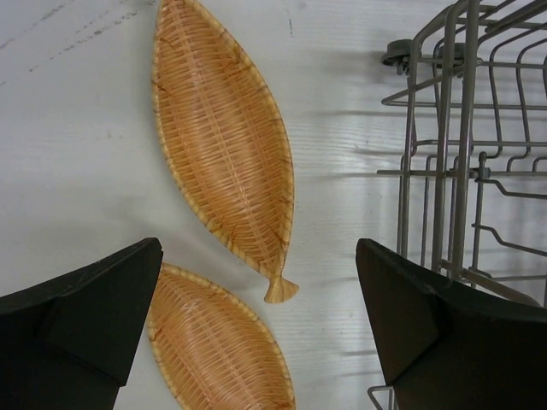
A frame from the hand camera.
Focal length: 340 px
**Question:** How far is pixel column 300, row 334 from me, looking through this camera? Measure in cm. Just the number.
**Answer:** 35.2

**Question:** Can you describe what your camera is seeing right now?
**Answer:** Two leaf-shaped woven baskets lie on a pale, scuffed surface beside a grey wire rack, with my two dark gripper fingers reaching in from the sides.

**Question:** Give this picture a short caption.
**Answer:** Woven leaf-shaped baskets beside a wire rack

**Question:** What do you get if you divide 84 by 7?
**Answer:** 84 divided by 7 is 12.

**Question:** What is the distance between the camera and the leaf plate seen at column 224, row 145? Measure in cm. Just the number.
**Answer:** 31.2

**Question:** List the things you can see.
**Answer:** Two woven leaf-shaped baskets, a wire rack, a pale surface, gripper fingers

